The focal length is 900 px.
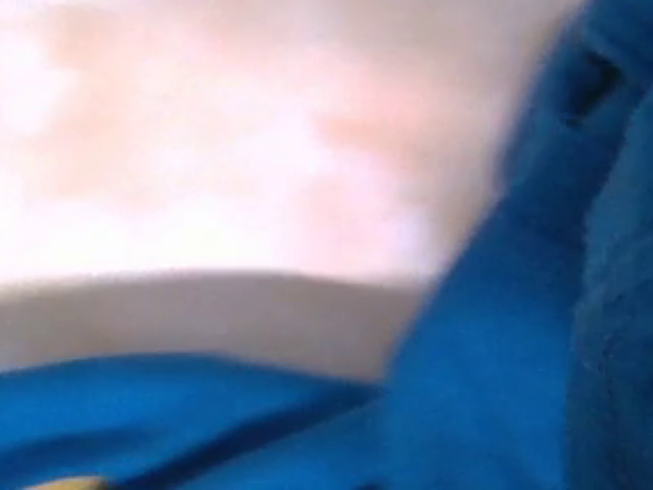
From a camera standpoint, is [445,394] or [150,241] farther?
[150,241]

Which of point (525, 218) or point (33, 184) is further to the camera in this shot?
point (33, 184)

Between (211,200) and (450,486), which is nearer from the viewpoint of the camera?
(450,486)

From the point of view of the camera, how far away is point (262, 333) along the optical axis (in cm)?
18.2

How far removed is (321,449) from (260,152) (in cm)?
5.9

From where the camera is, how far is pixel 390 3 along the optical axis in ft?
0.581

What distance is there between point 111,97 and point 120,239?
0.028 m

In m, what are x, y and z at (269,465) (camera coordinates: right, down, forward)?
(-0.010, 0.041, 0.172)

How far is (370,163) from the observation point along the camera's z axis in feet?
0.587

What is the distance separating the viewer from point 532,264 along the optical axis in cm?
16.2

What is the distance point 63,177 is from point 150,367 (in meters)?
0.042

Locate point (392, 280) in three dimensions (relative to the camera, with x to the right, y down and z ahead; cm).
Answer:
(1.3, 0.7, 17.9)

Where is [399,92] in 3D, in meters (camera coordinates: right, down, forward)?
(0.015, -0.030, 0.178)

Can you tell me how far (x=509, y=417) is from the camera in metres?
0.157

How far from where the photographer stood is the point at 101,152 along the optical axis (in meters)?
0.184

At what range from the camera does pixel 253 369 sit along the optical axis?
179 mm

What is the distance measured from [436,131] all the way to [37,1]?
3.31 inches

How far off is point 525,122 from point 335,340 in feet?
0.187

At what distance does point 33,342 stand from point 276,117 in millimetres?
66

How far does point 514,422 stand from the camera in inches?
6.15

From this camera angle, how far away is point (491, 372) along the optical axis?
16.0 centimetres
